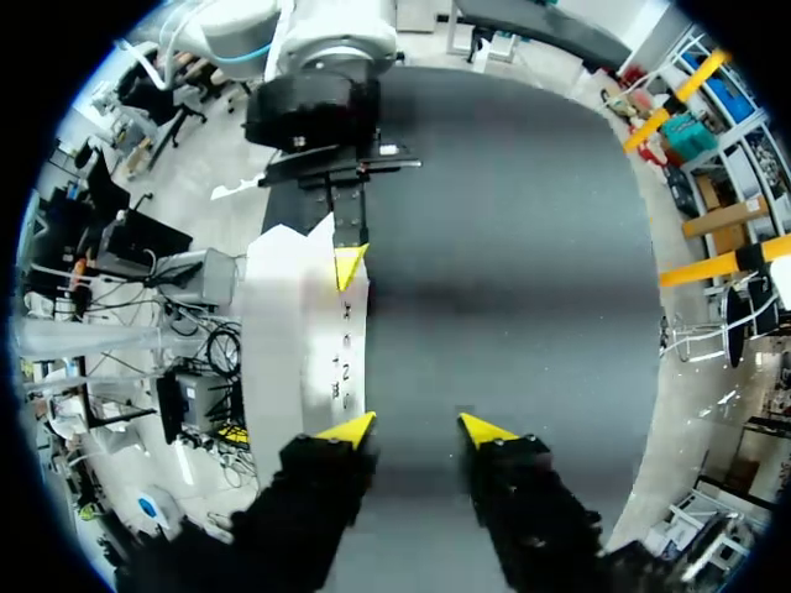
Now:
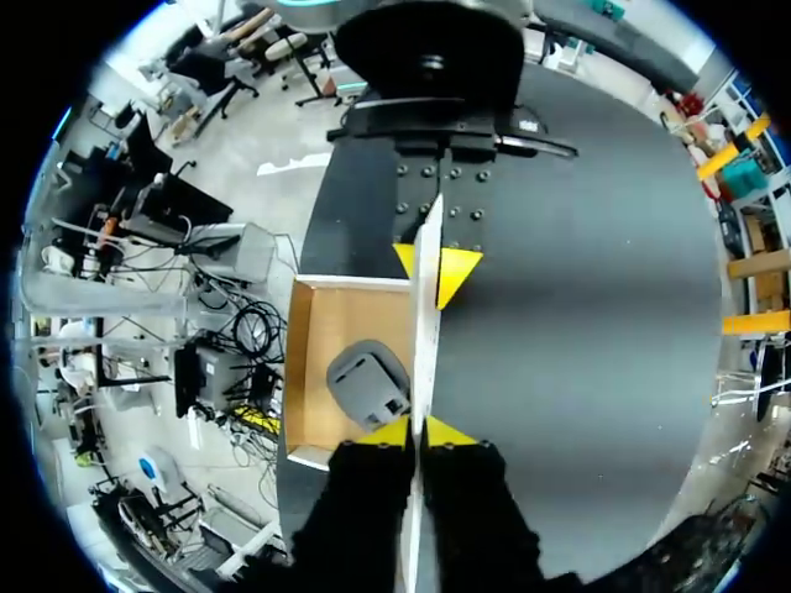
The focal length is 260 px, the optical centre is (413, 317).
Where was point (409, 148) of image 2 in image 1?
[306, 186]
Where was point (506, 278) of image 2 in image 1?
[417, 264]
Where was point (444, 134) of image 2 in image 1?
[325, 173]
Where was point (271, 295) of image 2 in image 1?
[237, 315]
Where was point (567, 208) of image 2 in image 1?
[471, 197]
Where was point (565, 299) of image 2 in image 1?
[473, 274]
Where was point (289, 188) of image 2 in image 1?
[243, 209]
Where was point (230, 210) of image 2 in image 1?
[190, 238]
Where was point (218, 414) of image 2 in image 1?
[204, 439]
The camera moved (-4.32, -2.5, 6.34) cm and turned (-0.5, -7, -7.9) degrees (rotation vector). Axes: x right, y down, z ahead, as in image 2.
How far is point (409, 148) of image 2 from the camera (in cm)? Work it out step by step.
In image 1: (306, 186)
Lens distortion: too large to triangulate
Depth ≈ 11.3 cm
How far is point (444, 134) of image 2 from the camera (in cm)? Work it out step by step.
In image 1: (325, 173)
Lens distortion: too large to triangulate
Depth ≈ 10.3 cm
